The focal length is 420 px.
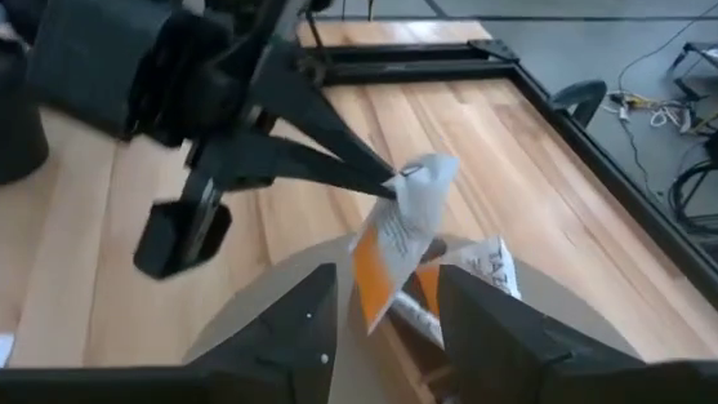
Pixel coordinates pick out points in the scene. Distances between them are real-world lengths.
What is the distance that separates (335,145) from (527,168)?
0.36 m

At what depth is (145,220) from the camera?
37.1 cm

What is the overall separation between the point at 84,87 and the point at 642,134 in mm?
2465

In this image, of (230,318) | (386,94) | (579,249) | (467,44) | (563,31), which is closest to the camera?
(230,318)

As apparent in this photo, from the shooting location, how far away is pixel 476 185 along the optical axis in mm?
456

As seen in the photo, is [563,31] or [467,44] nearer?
[467,44]

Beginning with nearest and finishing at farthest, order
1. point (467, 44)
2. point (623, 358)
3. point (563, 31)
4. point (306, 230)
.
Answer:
point (623, 358)
point (306, 230)
point (467, 44)
point (563, 31)

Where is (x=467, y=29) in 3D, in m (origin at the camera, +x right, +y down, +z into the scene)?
(0.180, -0.287, 0.701)

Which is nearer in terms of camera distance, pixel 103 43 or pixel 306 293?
pixel 306 293

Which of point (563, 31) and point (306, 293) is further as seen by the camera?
point (563, 31)

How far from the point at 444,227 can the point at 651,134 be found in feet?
7.20

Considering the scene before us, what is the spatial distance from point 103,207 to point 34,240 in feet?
0.19

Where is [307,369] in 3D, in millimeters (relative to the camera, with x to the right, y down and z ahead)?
(-8, 26, 64)

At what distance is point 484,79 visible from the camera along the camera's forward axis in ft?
2.00

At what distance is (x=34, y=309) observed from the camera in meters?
0.30

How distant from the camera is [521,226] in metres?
0.42

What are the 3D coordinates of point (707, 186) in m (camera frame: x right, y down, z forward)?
(1.494, -0.066, 1.796)

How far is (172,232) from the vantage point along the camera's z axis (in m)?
0.19

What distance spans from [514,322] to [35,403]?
0.220ft

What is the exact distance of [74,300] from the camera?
31.2 centimetres

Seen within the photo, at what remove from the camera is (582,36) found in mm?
2792

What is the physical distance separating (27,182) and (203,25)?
32.5 centimetres

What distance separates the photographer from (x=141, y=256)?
0.19 m
